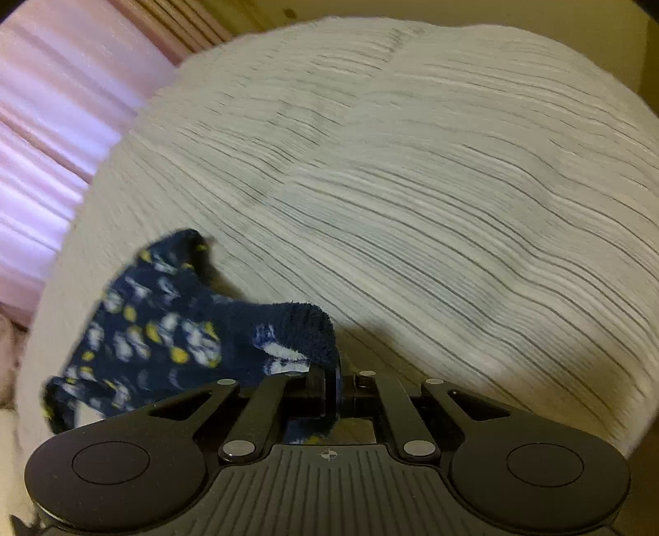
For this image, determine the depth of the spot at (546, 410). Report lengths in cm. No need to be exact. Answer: Approximately 14 cm.
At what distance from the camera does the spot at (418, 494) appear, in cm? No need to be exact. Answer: Estimated at 4 cm.
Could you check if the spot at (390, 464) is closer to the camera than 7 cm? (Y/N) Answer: Y.
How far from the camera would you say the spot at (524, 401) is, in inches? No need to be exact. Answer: The camera is 6 in from the spot at (524, 401).
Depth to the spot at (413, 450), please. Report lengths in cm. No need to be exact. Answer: It's roughly 6 cm from the lens.
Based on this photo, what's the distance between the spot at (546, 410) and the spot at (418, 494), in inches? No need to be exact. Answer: Roughly 6 in.
